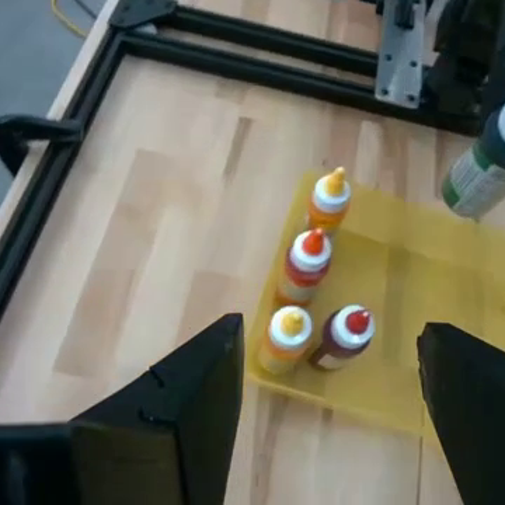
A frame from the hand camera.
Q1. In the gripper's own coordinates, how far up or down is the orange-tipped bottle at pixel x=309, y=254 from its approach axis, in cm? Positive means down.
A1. 5.3

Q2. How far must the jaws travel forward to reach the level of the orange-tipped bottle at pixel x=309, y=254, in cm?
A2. 20.7

